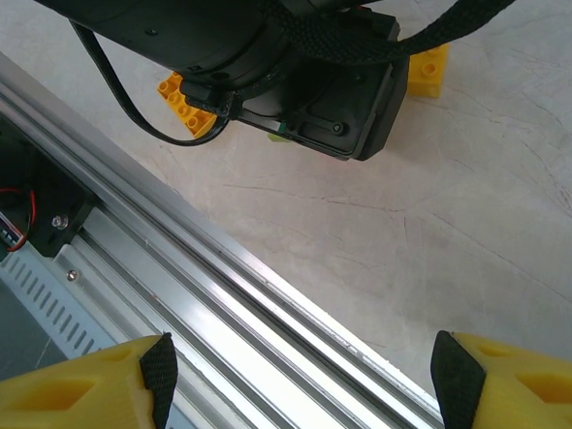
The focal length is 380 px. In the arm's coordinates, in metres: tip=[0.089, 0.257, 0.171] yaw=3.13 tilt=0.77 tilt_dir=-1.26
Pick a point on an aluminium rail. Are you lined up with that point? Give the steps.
Aluminium rail: at (185, 287)
Going straight down, the gripper lands at: (377, 327)
Gap right in the picture ≈ -0.144 m
Gap up in the picture ≈ 0.029 m
Picture right, in the arm's axes = (cos(yaw), sin(yaw)) = (cos(3.13), sin(3.13)) = (-1.000, 0.012)
Picture up, in the arm's axes = (-sin(yaw), cos(yaw)) = (-0.012, -1.000)
Move = gap right × picture right + gap up × picture up = -0.144 × (-1.000, 0.012) + 0.029 × (-0.012, -1.000) = (0.144, -0.031) m
New position = tip + move = (0.089, 0.257) + (0.144, -0.031) = (0.233, 0.226) m
Distance to move = √(0.144² + (-0.031)²) = 0.147 m
Lined up (within 0.02 m)? 0.147 ≥ 0.02, so no
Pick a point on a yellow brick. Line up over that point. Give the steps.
Yellow brick: at (428, 69)
Going straight down, the gripper lands at: (377, 327)
Gap right in the picture ≈ 0.045 m
Gap up in the picture ≈ 0.164 m
Picture right, in the arm's axes = (cos(yaw), sin(yaw)) = (cos(3.13), sin(3.13)) = (-1.000, 0.012)
Picture up, in the arm's axes = (-sin(yaw), cos(yaw)) = (-0.012, -1.000)
Move = gap right × picture right + gap up × picture up = 0.045 × (-1.000, 0.012) + 0.164 × (-0.012, -1.000) = (-0.047, -0.163) m
New position = tip + move = (0.089, 0.257) + (-0.047, -0.163) = (0.042, 0.094) m
Distance to move = √((-0.047)² + (-0.163)²) = 0.170 m
Lined up before the move (within 0.02 m)? 0.170 ≥ 0.02, so no
